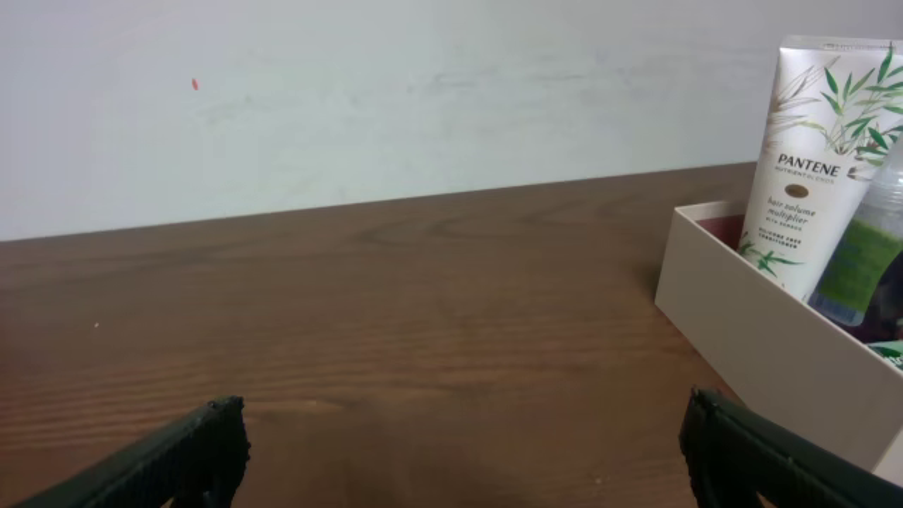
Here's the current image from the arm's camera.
[request] quick check: the bottle near (857, 298) left or right of the tool tip
[reply] Right.
[request] If the hand keeps moving straight where it points, how far until the fingertips are level with the bottle near (857, 298), in centimetres?
[reply] 20.7 centimeters.
